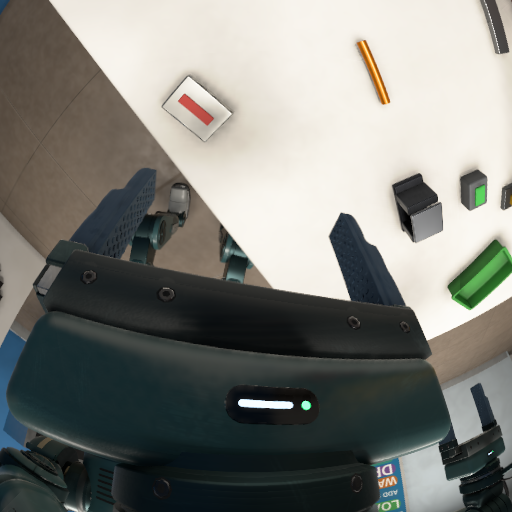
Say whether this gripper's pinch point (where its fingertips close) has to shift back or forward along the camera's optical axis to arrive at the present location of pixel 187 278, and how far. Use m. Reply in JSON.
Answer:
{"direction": "back", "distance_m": 0.085}

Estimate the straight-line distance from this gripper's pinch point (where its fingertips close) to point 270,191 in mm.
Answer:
195

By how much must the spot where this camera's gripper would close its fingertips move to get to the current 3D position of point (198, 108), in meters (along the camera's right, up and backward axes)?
(-0.058, 0.130, -0.098)

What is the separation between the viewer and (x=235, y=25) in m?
0.197

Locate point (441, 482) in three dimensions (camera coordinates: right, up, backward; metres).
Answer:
(2.995, -3.657, -2.268)

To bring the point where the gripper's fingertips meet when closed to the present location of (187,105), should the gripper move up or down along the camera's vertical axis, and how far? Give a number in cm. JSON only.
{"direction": "up", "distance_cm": 13.3}

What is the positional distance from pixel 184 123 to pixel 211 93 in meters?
0.046

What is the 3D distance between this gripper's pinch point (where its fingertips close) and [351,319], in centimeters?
10.0

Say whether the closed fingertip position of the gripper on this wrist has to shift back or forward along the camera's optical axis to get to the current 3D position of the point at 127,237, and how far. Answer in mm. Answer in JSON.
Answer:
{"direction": "back", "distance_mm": 40}

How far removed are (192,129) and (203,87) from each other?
0.167 ft

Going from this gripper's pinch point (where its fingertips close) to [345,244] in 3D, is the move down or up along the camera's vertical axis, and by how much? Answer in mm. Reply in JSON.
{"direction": "down", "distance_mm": 24}

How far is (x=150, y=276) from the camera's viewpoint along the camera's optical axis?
0.202 ft

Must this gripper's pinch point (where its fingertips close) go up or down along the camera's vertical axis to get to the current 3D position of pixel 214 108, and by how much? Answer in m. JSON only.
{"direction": "up", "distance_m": 0.131}

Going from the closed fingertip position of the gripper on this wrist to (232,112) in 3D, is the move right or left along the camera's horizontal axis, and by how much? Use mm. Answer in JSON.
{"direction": "left", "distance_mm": 22}

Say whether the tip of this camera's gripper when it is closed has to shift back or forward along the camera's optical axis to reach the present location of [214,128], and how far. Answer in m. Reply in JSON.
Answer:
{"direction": "forward", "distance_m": 0.118}

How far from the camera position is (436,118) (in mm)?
253

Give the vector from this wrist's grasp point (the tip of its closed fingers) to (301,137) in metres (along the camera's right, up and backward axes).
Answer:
(0.058, 0.111, -0.137)

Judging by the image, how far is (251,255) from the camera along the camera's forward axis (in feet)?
1.340

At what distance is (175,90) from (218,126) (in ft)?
0.214

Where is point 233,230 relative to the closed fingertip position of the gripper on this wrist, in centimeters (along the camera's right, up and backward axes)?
(-2.9, 0.6, -22.7)
